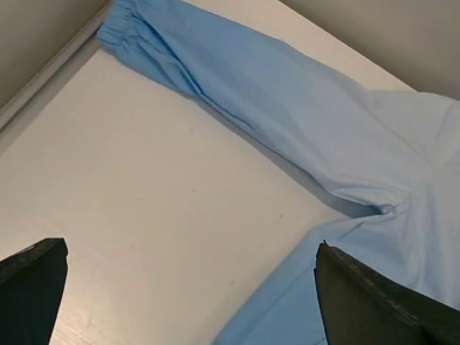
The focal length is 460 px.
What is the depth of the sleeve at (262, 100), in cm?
60.3
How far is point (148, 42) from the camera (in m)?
0.57
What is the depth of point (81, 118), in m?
0.54
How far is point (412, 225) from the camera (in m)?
0.58
